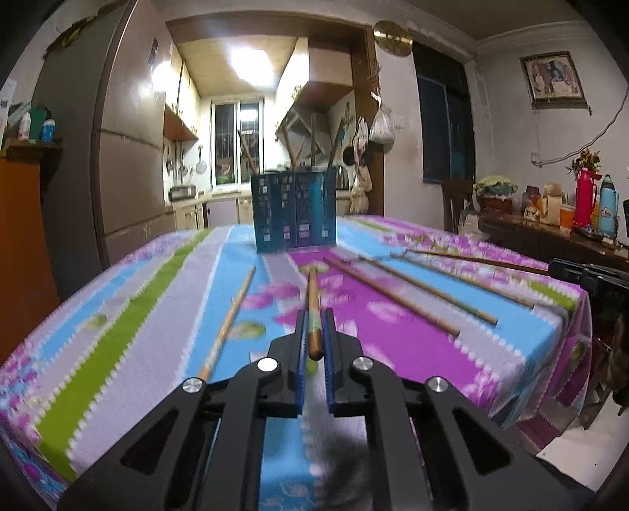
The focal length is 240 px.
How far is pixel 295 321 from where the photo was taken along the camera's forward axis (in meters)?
0.200

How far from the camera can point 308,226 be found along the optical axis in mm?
413

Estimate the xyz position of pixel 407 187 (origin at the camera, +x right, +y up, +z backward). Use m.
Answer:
(0.645, 0.508, -1.550)

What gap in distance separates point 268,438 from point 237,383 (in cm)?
5.1

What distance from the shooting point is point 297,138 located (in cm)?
251.8

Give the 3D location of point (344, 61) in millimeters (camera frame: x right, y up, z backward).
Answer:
(235, 1575, -1418)

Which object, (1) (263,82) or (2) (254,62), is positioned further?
(1) (263,82)

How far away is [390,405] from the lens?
5.9 centimetres

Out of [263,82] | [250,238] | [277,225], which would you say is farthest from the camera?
[263,82]

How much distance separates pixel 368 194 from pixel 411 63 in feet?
3.875

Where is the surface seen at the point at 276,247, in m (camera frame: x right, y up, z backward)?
(-0.067, 0.022, -0.412)

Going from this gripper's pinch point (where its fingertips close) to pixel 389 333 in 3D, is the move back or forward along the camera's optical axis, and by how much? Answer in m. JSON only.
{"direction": "forward", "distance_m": 0.044}

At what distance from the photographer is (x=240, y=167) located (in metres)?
3.301

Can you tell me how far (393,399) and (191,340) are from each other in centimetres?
16.6

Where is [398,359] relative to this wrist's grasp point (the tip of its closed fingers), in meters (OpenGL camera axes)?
(0.056, -0.032, -0.015)

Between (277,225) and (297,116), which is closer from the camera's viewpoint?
(277,225)

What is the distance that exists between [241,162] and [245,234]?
3.168 metres

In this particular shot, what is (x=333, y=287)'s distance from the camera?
265 mm

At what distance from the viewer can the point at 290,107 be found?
2.002 m

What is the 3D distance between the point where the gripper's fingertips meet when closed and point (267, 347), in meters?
0.057

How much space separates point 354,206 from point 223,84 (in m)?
2.581

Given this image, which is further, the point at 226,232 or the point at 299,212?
the point at 226,232

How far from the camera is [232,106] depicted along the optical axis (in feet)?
9.635

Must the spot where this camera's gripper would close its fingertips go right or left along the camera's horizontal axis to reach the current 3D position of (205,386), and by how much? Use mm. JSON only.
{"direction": "left", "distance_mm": 37}

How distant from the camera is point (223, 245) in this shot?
0.475 m

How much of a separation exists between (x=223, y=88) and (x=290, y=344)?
362.0cm

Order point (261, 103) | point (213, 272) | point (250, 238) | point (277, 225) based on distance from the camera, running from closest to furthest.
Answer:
1. point (213, 272)
2. point (277, 225)
3. point (250, 238)
4. point (261, 103)
